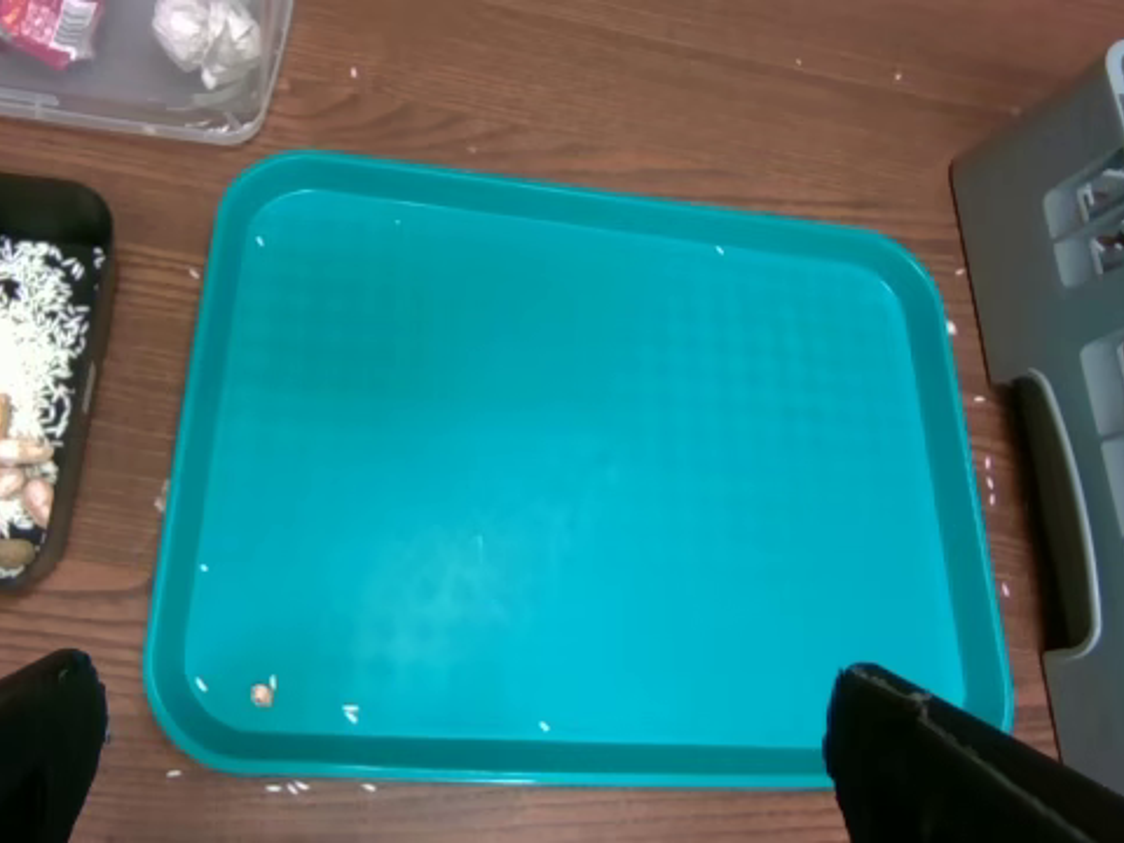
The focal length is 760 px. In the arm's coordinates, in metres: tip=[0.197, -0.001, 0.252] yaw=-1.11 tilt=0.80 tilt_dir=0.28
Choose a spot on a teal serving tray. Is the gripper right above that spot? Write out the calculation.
Teal serving tray: pixel (572, 488)
Where the gripper would land: (358, 685)
Offset right in the picture ≈ 0.102 m
Offset up in the picture ≈ 0.096 m
Picture right, in the arm's axes = (cos(yaw), sin(yaw)) = (cos(-1.11), sin(-1.11)) = (0.445, -0.896)
Picture up, in the arm's axes = (-sin(yaw), cos(yaw)) = (0.896, 0.445)
Move = offset right · picture right + offset up · picture up = 0.102 · (0.445, -0.896) + 0.096 · (0.896, 0.445) = (0.131, -0.049) m
New position = tip + move = (0.197, -0.001) + (0.131, -0.049) = (0.328, -0.050) m
Length of the move = √(0.131² + (-0.049)²) = 0.140 m
Lined up (within 0.02 m)? 0.140 ≥ 0.02, so no
